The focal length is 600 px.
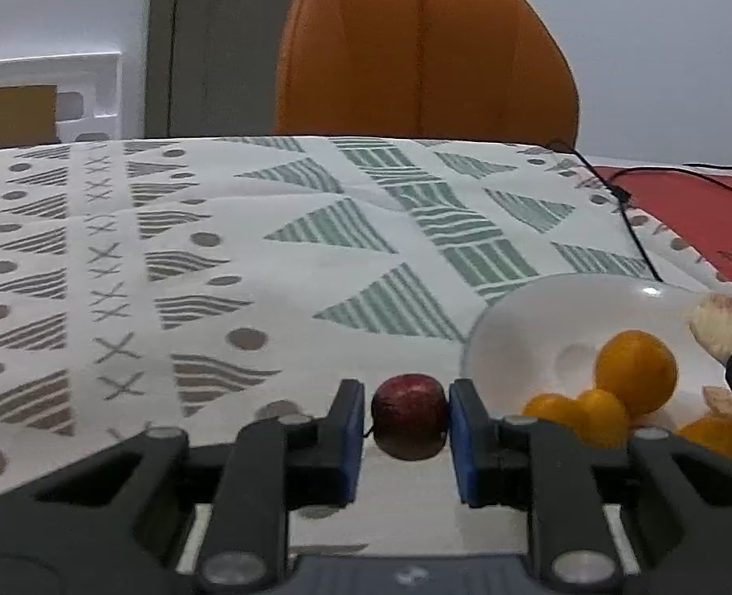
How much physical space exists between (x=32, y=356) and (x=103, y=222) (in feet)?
0.423

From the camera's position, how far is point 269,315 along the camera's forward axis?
294mm

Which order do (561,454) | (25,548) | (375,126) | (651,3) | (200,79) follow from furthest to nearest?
1. (200,79)
2. (651,3)
3. (375,126)
4. (561,454)
5. (25,548)

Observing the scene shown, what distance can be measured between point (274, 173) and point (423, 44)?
463 millimetres

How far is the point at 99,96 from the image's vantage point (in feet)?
4.764

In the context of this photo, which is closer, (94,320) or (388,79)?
(94,320)

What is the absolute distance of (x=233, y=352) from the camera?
0.267 meters

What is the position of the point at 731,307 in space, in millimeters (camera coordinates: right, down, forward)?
(143, 6, 203)

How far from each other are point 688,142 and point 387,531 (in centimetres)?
102.3

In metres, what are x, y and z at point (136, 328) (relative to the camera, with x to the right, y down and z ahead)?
(-0.107, 0.016, 0.264)

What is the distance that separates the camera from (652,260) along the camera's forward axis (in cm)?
40.6

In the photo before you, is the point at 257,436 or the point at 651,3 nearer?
the point at 257,436

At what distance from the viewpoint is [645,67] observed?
1022 millimetres

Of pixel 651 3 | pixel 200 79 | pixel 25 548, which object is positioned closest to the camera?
pixel 25 548

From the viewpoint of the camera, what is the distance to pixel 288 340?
0.923 feet

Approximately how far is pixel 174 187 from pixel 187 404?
0.199 meters

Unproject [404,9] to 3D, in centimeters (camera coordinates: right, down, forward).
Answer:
(4.9, -39.1, 74.5)

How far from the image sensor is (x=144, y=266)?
31.0cm

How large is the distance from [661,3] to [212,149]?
955 millimetres

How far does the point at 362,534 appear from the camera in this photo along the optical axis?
20.1 centimetres

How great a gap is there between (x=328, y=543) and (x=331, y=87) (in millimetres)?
588

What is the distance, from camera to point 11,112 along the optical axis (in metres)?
1.348

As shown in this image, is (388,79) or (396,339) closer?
(396,339)
